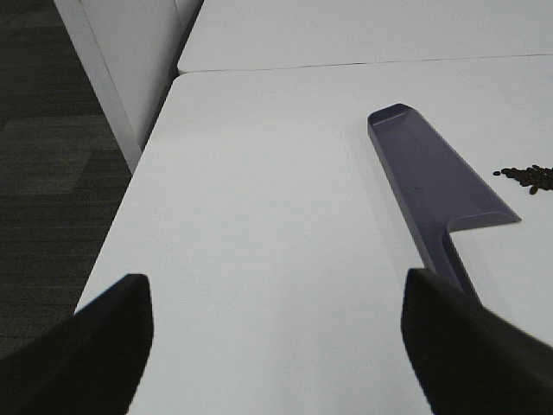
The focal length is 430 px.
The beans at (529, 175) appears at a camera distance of 20.0 inches.
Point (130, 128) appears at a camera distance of 24.6 inches.
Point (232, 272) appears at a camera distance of 17.7 inches.
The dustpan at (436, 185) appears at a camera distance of 20.0 inches.
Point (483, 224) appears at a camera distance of 18.3 inches.
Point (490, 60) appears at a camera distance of 26.7 inches.
